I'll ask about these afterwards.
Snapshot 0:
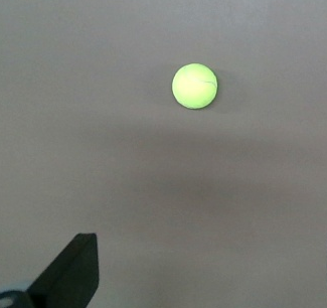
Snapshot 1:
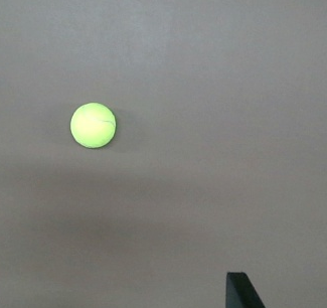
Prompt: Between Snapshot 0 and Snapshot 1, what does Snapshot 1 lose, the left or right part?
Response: left

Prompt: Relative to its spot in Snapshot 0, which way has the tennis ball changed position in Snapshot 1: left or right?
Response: left

